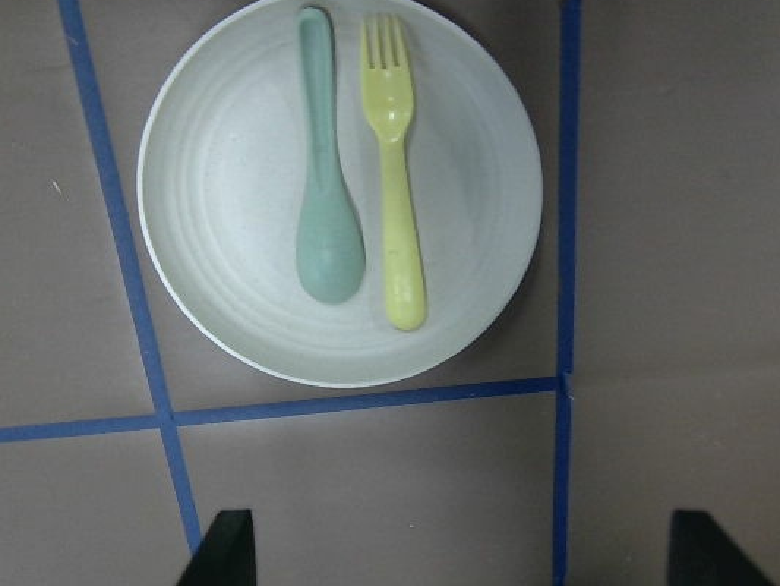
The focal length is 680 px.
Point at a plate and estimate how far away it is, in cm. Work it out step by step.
Pixel: (221, 151)
Opposite edges: (196, 43), (482, 330)
Span in pixels = sqrt((482 - 196)^2 + (330 - 43)^2) = 405 px
Physical span: about 20.2 cm
Distance = focal length * physical span / span in pixels = 680 * 20.2 / 405 = 33.9 cm
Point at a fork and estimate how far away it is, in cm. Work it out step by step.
Pixel: (384, 56)
Opposite edges: (382, 14), (402, 329)
Span in pixels = sqrt((402 - 382)^2 + (329 - 14)^2) = 316 px
Physical span: about 15.7 cm
Distance = focal length * physical span / span in pixels = 680 * 15.7 / 316 = 33.8 cm
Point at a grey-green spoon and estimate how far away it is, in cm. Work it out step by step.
Pixel: (330, 240)
Opposite edges: (330, 27), (330, 302)
Span in pixels = 302 - 27 = 275 px
Physical span: about 13.8 cm
Distance = focal length * physical span / span in pixels = 680 * 13.8 / 275 = 34.1 cm
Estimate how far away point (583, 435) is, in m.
0.415
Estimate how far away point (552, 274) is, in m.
0.376
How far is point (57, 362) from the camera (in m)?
0.373
